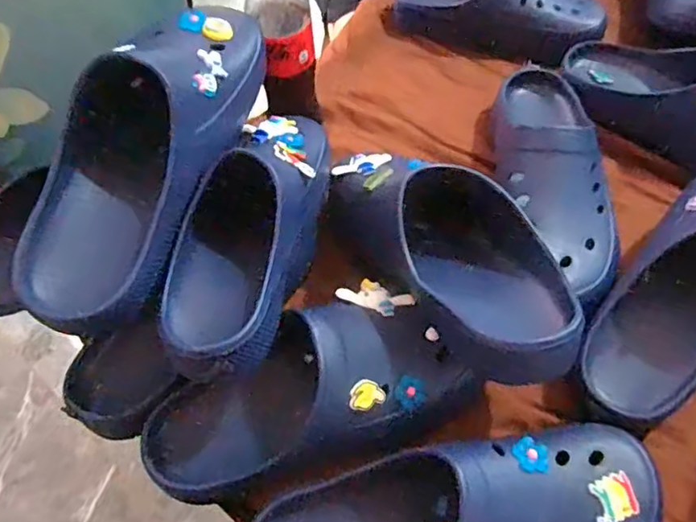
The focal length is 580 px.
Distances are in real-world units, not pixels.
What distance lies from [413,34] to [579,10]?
0.653ft

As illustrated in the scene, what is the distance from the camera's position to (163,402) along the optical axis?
1.537 ft

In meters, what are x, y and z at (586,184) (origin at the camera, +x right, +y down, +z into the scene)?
(0.222, -0.072, 0.541)

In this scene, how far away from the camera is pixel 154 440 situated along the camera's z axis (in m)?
0.458

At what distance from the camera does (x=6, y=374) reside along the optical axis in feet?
3.741

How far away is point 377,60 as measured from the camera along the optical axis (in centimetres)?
73.6

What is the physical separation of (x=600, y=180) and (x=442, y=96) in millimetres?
251

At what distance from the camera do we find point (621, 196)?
0.616 m

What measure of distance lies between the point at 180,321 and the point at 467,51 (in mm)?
511

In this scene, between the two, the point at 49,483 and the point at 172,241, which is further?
the point at 49,483

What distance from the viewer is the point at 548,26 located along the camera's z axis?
0.688 metres

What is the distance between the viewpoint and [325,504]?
43.8 cm

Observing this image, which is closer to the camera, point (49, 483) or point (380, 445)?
point (380, 445)

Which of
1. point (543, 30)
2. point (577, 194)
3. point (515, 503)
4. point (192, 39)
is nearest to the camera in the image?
point (515, 503)

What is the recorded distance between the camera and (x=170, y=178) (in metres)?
0.409

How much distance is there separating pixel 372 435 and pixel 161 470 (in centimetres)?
16.5

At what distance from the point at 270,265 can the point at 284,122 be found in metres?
0.172

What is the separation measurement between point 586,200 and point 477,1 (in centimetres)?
31.6

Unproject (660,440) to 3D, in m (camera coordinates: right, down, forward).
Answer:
(0.249, 0.143, 0.469)

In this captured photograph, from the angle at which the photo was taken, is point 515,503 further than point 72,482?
No

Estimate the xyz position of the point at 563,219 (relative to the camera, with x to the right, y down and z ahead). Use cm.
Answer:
(19.4, -3.8, 52.2)

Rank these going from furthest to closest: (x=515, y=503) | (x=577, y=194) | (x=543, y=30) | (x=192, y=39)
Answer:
1. (x=543, y=30)
2. (x=577, y=194)
3. (x=192, y=39)
4. (x=515, y=503)

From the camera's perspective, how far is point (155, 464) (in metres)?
0.451
